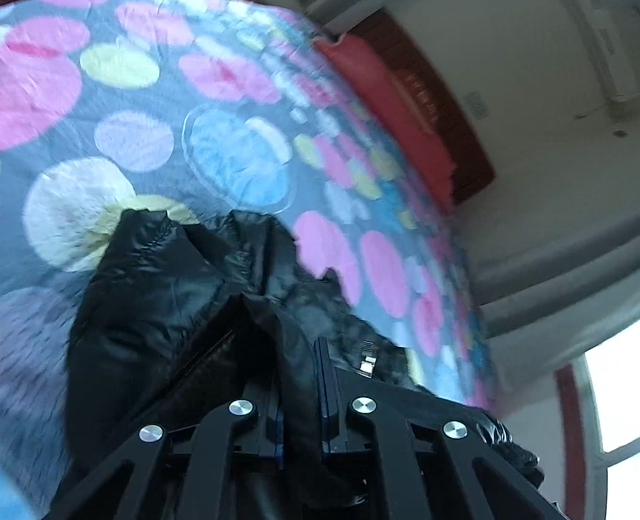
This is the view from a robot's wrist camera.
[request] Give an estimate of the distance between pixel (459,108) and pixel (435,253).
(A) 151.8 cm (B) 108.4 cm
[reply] B
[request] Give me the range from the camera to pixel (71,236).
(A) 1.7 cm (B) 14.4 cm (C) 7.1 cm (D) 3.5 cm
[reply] B
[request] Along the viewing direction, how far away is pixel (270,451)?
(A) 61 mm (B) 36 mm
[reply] A
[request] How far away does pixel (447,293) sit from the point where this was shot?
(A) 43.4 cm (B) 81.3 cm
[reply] B
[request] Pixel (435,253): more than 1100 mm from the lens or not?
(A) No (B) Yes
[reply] A
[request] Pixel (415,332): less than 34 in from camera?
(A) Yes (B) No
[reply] A
